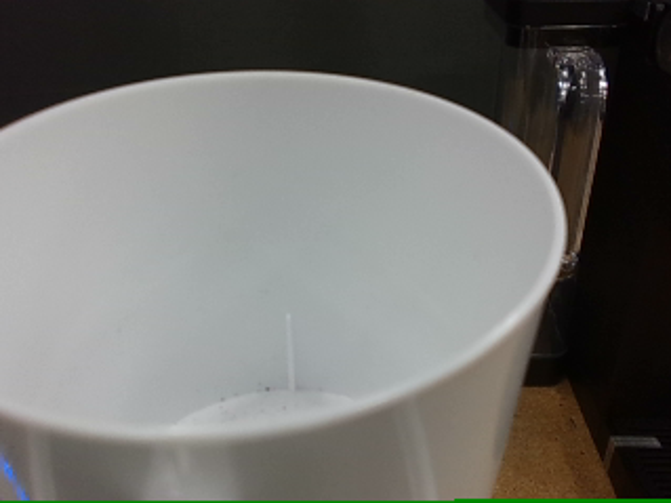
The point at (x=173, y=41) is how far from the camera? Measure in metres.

0.636m.

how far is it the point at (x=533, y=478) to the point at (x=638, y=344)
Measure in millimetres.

119mm.

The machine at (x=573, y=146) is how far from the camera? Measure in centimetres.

40.3cm.

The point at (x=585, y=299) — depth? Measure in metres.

0.493m.

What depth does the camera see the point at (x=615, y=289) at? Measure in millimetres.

443mm.

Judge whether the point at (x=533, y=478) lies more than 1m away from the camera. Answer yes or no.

No.

